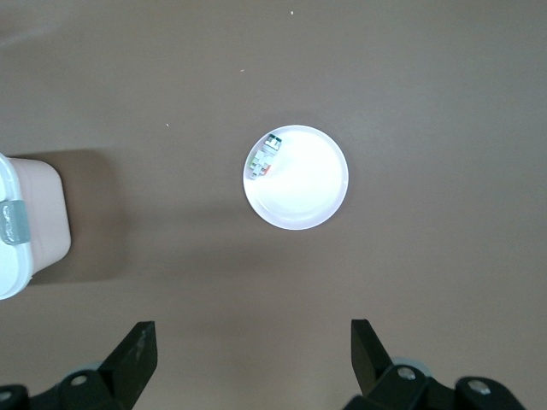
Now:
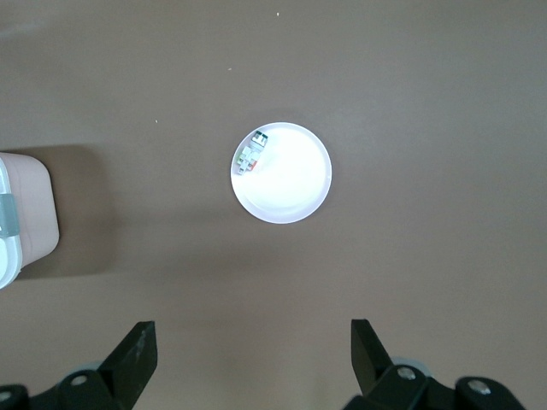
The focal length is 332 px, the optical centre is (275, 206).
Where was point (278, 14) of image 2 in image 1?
[292, 12]
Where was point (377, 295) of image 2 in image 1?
[395, 305]
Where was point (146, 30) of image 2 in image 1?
[157, 32]
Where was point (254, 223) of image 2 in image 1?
[267, 229]
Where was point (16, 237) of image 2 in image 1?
[27, 244]
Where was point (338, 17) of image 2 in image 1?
[355, 15]
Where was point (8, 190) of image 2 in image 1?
[19, 197]
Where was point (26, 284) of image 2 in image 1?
[39, 289]
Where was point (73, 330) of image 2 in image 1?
[84, 336]
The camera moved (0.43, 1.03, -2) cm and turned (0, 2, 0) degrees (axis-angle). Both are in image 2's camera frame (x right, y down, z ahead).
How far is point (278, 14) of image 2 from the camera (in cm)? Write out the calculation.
Match in image 1: (292, 12)
Lens distortion: small
Corrected for the turn = (292, 12) rotated by (0, -2, 0) degrees = (280, 12)
Parallax in x = 280 − 278 = 2 px, too small to triangulate
Estimated depth ≈ 58.7 cm
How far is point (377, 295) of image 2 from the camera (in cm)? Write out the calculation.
Match in image 1: (395, 305)
Lens distortion: small
Corrected for the turn = (395, 305) rotated by (0, -2, 0) degrees = (382, 304)
Parallax in y = 304 − 295 = 9 px, too small to triangulate
Estimated depth ≈ 64.5 cm
